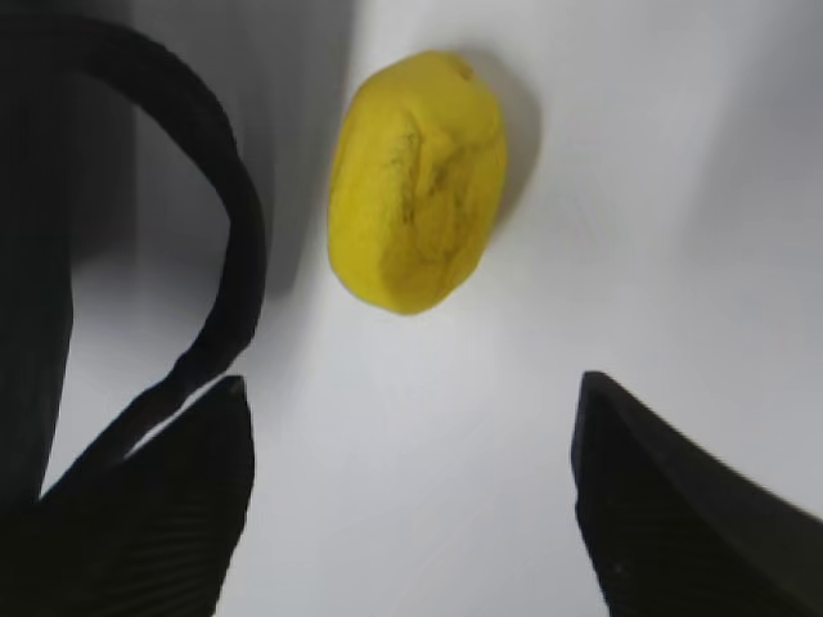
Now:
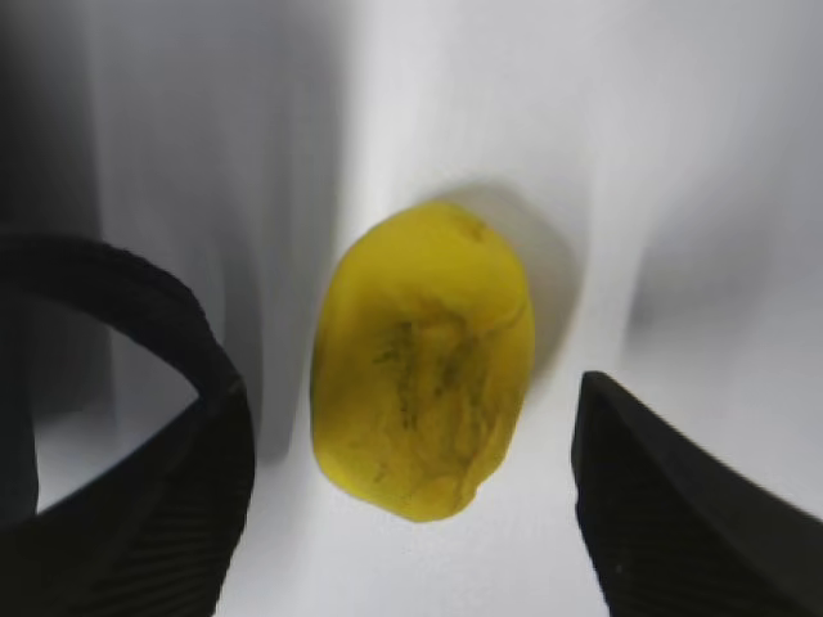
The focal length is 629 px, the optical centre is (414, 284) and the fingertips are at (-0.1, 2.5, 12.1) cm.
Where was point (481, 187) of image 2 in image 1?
[470, 46]
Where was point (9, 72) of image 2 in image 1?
out of view
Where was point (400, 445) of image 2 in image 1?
[399, 236]
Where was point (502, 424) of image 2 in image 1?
[477, 229]
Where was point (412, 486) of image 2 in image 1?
[406, 270]
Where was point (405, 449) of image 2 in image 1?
[403, 239]
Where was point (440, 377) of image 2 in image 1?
[434, 180]
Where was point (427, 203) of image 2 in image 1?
[426, 51]
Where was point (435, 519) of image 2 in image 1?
[422, 310]
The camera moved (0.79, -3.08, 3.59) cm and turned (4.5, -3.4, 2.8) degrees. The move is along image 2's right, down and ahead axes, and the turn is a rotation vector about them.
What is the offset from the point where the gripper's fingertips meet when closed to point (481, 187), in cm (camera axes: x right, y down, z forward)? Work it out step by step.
Same point in image 1: (470, 46)
Lens distortion: small
With the camera's turn undone = (470, 46) rotated by (-4.5, 3.4, -2.8) degrees = (496, 96)
Parallax in y = 96 - 187 = -91 px
Pixels from centre = 96 - 284 = -188 px
Depth = (focal length * move down - pixels from centre * move ahead) / parallax = (629 * (-3.08) - (-188) * 3.59) / (-91) = (-1937.32 - (-674.92)) / (-91) = -1262.4 / (-91) = 13.9 cm
Right of the camera = (x - centre x) * depth / focal length = (481 - 414) * 13.9 / 629 = 1.5 cm
Down from the camera = (y - centre y) * depth / focal length = (187 - 284) * 13.9 / 629 = -2.1 cm
Offset = (right, down, depth) - fingertips = (1.5, -2.1, 13.9) - (-0.1, 2.5, 12.1) = (1.6, -4.6, 1.8) cm
Between the fingers? no
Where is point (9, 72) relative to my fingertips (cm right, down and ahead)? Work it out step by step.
Same point in image 1: out of view, so can't triangulate
Depth: about 16.9 cm
Right of the camera = (x - centre x) * depth / focal length = (9 - 414) * 16.9 / 629 = -10.9 cm
Down from the camera = (y - centre y) * depth / focal length = (72 - 284) * 16.9 / 629 = -5.7 cm
Offset = (right, down, depth) - fingertips = (-10.9, -5.7, 16.9) - (-0.1, 2.5, 12.1) = (-10.8, -8.2, 4.8) cm
Between the fingers? no
